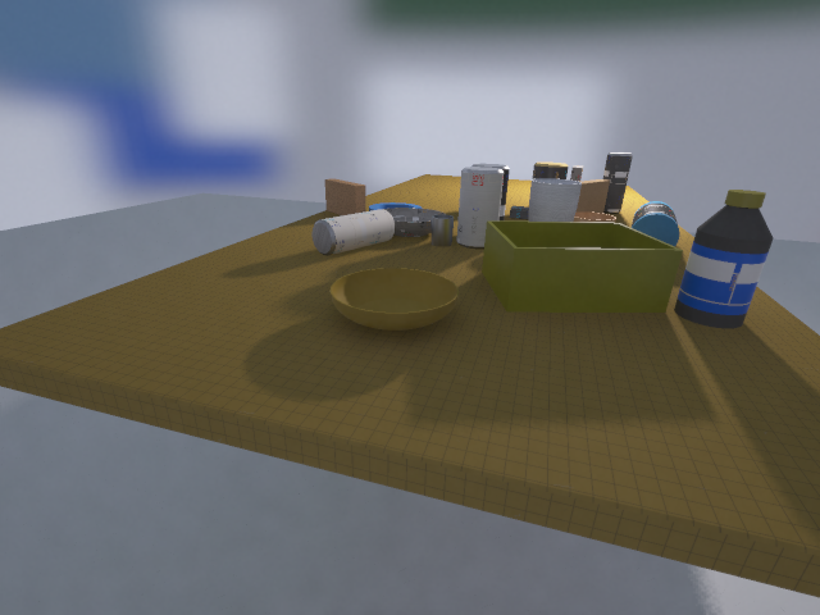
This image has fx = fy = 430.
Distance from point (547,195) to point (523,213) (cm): 21.0 cm
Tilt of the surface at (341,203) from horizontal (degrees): 90 degrees
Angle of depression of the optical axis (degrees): 23 degrees
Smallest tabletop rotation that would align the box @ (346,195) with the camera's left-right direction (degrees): 50 degrees
